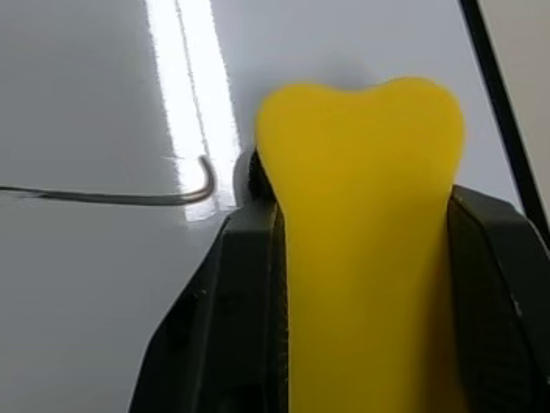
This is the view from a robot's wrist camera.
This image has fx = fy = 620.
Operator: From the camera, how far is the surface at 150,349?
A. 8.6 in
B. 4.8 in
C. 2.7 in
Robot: C. 2.7 in
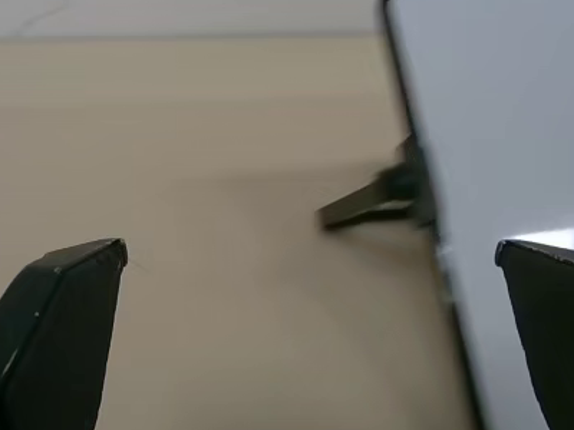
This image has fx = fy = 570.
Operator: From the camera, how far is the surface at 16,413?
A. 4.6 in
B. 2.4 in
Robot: B. 2.4 in
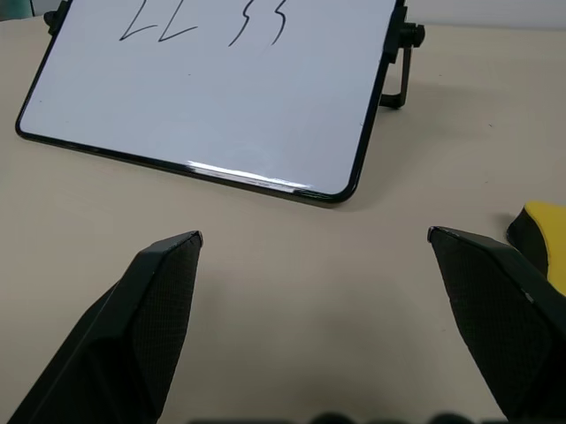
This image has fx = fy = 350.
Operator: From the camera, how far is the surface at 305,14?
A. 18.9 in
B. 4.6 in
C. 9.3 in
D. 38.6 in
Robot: C. 9.3 in
